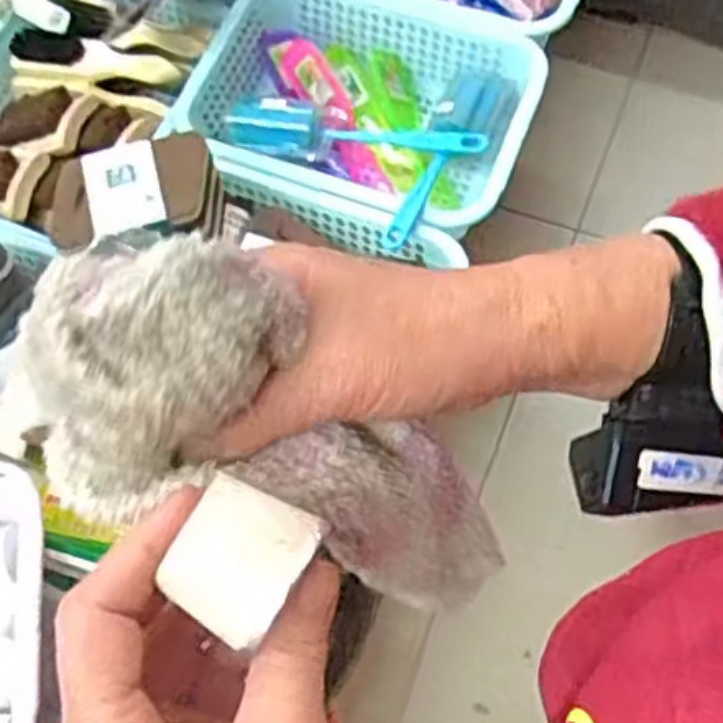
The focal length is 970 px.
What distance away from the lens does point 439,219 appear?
0.839m

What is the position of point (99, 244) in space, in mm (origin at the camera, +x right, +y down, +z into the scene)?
(-204, -91, 787)

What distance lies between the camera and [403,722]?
1.172 metres

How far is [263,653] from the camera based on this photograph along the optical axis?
0.265 metres

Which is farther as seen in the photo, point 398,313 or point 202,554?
point 398,313

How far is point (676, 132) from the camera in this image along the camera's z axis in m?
1.629

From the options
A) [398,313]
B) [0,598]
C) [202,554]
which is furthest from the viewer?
[0,598]

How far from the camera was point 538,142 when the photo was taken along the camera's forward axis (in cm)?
161.1

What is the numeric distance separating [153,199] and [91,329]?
21.40 inches

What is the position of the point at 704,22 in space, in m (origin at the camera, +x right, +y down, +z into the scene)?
(0.568, -0.558, 1.594)

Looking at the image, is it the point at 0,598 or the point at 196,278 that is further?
the point at 0,598

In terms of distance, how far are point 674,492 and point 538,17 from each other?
73.2 cm

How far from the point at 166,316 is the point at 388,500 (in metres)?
0.100

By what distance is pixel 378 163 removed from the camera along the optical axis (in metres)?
0.958

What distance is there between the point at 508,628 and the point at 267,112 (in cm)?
69.6

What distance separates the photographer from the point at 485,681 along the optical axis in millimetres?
1182

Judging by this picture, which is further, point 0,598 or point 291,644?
point 0,598

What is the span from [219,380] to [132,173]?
0.573 metres

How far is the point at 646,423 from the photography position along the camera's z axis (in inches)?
13.01

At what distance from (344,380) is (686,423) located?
0.399 feet

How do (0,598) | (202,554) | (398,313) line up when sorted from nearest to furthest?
(202,554)
(398,313)
(0,598)

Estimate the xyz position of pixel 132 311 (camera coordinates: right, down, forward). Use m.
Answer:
(-0.062, -0.013, 0.273)

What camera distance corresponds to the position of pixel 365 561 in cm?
33.2
